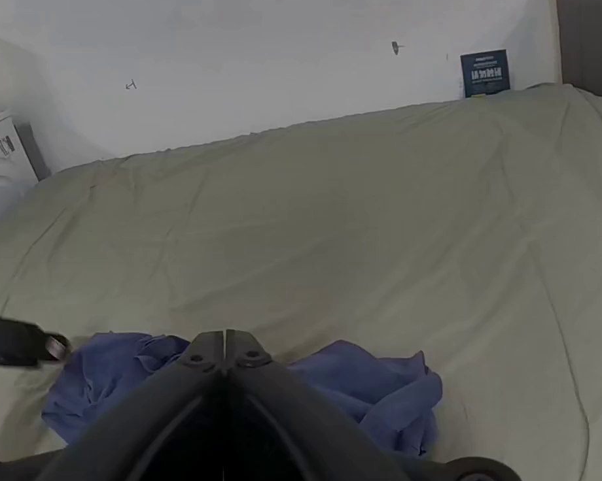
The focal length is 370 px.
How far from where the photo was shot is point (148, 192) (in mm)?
925

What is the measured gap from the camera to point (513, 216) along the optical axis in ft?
1.779

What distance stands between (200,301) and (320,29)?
3.180 feet

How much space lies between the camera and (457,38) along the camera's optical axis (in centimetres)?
105.5

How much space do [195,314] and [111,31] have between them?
1.195 metres

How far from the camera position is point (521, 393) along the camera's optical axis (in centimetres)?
32.6

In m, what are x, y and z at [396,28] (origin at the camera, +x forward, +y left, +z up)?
(1.057, -0.338, 0.664)

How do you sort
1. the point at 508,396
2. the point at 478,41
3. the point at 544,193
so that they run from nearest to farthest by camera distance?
the point at 508,396 → the point at 544,193 → the point at 478,41

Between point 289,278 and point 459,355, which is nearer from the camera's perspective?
point 459,355

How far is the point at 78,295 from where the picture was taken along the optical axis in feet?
1.931

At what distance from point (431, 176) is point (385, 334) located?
38.9 cm

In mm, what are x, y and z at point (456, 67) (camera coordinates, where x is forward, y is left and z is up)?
(1109, -550, 551)

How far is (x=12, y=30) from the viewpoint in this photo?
1.088 meters

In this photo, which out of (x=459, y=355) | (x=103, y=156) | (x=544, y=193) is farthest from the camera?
(x=103, y=156)

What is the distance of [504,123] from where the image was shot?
0.814m

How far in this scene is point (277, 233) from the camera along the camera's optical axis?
0.653 meters

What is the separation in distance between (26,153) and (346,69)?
1545 millimetres

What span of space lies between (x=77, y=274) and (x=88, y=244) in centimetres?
11.5

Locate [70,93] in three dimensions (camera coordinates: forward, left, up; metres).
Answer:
(1.257, 0.958, 0.605)

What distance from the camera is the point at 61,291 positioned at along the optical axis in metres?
0.605

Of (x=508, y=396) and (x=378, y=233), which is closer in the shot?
(x=508, y=396)

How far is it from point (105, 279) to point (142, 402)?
63.3 cm

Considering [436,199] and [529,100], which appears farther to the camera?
[529,100]
